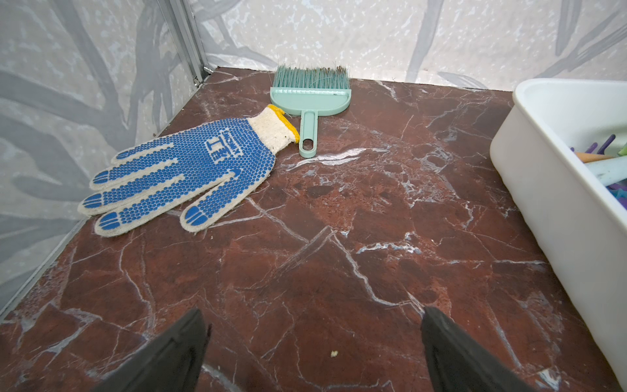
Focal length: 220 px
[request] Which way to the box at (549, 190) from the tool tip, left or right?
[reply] Right.
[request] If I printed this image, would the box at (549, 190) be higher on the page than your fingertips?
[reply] Yes.
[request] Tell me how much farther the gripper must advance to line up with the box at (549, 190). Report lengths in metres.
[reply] Around 0.093 metres.
